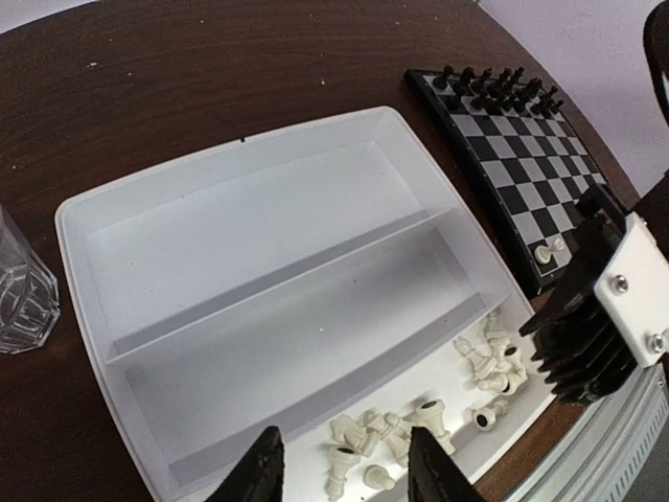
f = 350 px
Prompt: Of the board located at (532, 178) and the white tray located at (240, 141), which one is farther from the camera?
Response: The board.

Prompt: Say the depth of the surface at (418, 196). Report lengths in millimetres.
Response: 292 mm.

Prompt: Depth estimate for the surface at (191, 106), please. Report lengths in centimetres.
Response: 27.6 cm.

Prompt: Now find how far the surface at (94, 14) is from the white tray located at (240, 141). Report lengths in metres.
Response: 0.356 m.

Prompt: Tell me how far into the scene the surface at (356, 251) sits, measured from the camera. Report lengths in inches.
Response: 9.2 in.

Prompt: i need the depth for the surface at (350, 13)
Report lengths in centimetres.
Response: 41.7 cm.

